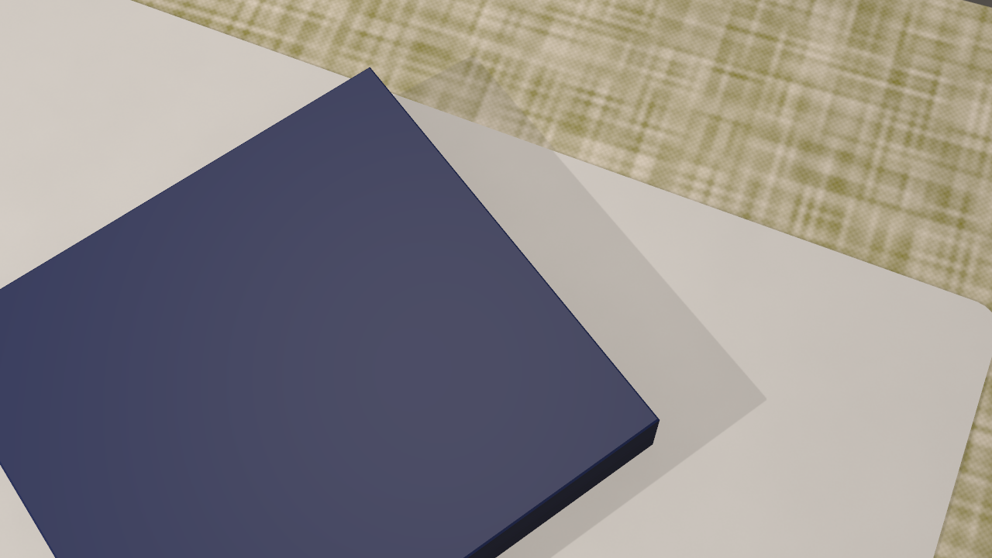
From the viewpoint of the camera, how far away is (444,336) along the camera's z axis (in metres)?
0.54

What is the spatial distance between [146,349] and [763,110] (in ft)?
0.96

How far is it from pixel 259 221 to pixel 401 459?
0.12 meters

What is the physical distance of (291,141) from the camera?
58.3cm

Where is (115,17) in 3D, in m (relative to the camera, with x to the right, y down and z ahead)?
(-0.181, -0.124, 0.650)

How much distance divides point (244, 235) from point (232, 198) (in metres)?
0.02

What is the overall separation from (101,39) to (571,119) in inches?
8.86

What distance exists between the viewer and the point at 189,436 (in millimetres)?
528

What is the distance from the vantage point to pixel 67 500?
518 millimetres

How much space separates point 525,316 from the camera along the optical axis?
0.55 m

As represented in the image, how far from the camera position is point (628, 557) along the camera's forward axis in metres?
0.54

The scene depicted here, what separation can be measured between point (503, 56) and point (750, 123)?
0.12 meters

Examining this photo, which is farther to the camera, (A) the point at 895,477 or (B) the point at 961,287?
(B) the point at 961,287

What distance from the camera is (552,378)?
0.54 metres

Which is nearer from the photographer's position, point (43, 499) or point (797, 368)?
point (43, 499)

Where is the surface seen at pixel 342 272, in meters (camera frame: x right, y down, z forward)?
(-0.062, -0.003, 0.556)

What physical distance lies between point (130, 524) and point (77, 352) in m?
0.07

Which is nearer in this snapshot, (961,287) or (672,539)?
(672,539)

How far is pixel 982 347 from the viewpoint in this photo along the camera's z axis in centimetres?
57.2

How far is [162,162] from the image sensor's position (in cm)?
61.6

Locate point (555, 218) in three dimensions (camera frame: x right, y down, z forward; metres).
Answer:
(0.026, -0.027, 0.601)
